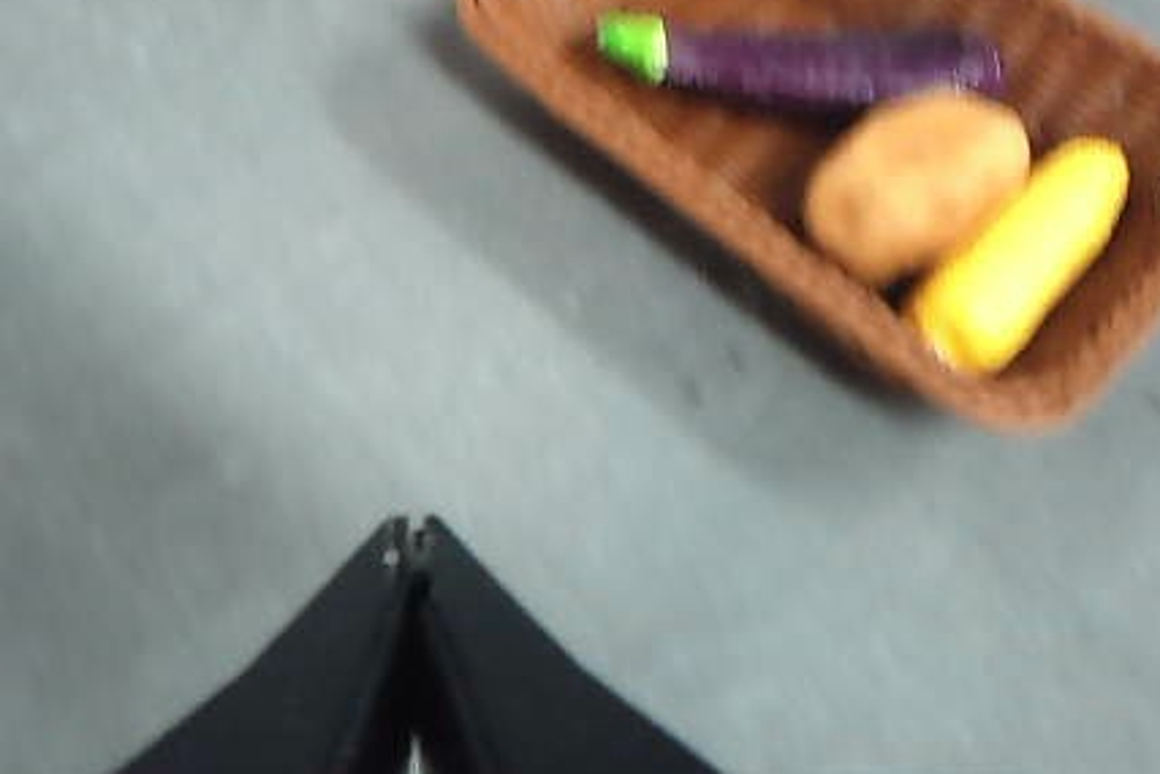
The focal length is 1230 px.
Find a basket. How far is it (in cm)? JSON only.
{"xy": [1044, 367], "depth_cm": 45.6}
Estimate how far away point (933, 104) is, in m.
0.520
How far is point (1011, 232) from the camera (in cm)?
48.8
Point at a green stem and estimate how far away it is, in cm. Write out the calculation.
Pixel: (634, 44)
Endpoints: (599, 47), (666, 47)
Apparent size = 666 - 599 = 67 px
Actual size ~ 3.1 cm
Distance = focal length * actual size / apparent size = 1230 * 3.1 / 67 = 56.9 cm
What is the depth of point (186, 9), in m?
0.605
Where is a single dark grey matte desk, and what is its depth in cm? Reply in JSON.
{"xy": [69, 281], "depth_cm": 52.8}
